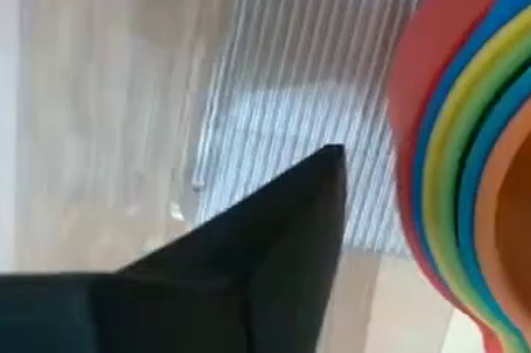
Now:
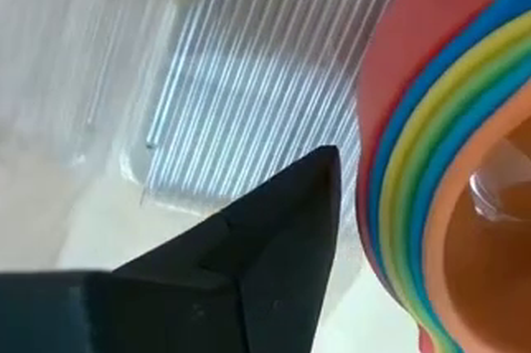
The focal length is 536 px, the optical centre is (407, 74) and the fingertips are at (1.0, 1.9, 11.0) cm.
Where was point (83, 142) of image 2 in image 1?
[134, 191]
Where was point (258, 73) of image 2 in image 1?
[290, 109]
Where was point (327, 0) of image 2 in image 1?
[340, 31]
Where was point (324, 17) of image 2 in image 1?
[339, 47]
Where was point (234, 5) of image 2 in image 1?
[256, 47]
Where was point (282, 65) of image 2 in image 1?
[313, 99]
